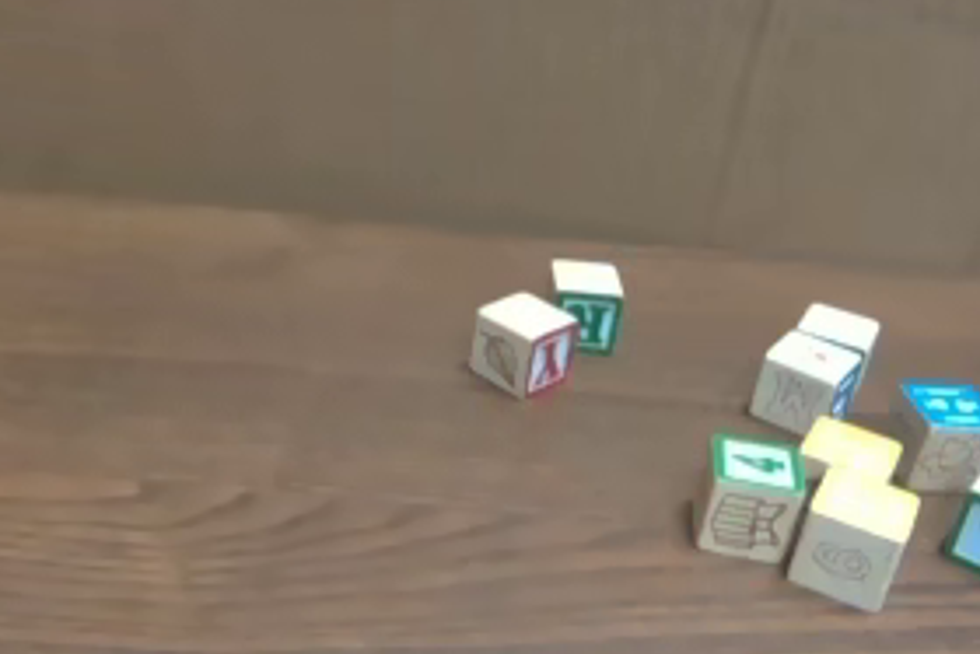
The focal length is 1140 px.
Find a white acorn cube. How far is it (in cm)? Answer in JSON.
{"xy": [523, 330], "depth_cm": 46.0}
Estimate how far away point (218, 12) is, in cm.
58.1
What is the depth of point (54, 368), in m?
0.47
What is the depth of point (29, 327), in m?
0.49
